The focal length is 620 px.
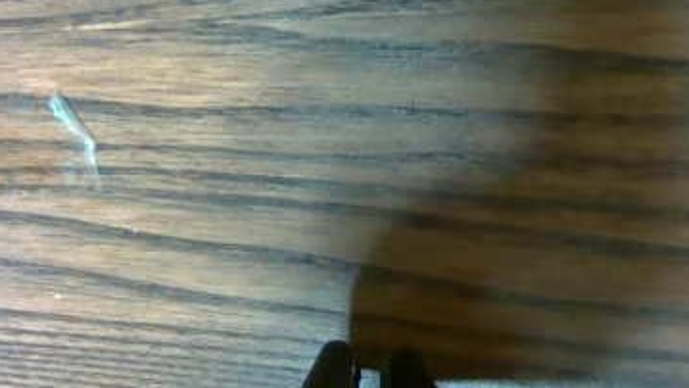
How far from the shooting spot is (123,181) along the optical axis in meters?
0.11

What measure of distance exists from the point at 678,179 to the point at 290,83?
5.6cm

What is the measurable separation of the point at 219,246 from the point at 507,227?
47mm

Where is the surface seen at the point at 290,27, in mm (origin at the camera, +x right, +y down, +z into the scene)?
(-8, -24, 89)

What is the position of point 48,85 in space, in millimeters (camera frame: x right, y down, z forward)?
(-48, -18, 104)

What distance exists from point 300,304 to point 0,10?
2.66 inches

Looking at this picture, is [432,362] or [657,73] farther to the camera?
[432,362]

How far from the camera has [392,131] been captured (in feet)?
0.29

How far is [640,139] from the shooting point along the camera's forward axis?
0.08 metres

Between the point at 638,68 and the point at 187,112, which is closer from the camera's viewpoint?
the point at 638,68

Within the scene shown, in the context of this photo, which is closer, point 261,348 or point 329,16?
point 329,16

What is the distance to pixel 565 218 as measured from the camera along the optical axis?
87mm

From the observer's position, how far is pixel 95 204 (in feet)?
0.36

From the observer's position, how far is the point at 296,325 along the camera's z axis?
4.15 inches

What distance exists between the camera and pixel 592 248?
87mm

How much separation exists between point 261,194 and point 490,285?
38mm

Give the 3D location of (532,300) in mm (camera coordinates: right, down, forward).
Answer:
(28, 16, 92)

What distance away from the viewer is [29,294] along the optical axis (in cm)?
12.0

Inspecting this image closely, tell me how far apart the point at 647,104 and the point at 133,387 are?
0.330ft

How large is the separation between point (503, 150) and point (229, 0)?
0.04 meters

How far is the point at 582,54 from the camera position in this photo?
0.258 feet
